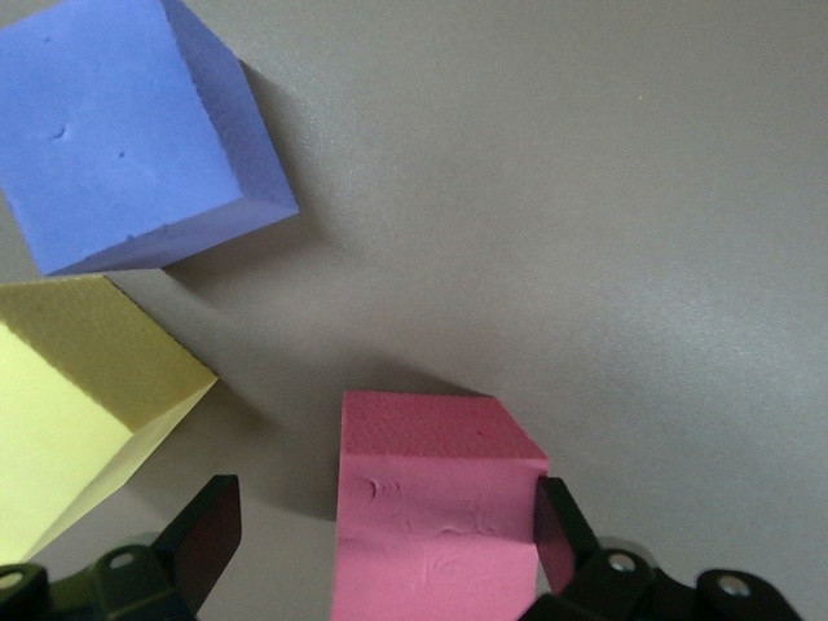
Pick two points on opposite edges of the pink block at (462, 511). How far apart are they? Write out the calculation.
Physical size ≈ 5.5 cm
Edge pixels: (339, 505), (532, 515)
Size in the image = √((532 − 339)² + (515 − 505)²) = 193 px
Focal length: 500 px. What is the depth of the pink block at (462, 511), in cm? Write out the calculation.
Distance from the camera = focal length × physical size / size in the image = 500 × 5.5 / 193 = 14.2 cm
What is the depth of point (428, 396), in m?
0.20
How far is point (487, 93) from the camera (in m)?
0.18
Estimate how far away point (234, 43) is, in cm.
18.0
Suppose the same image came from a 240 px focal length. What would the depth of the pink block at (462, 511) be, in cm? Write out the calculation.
Distance from the camera = focal length × physical size / size in the image = 240 × 5.5 / 193 = 6.8 cm
